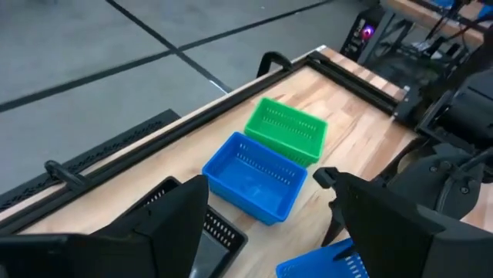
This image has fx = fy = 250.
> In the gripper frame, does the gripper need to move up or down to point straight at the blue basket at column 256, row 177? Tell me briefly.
You'd move down.
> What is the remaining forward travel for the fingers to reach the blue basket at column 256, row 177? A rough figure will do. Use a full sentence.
Projected onto the approach axis, the distance from the fingertips to the blue basket at column 256, row 177 comes to 33 centimetres.
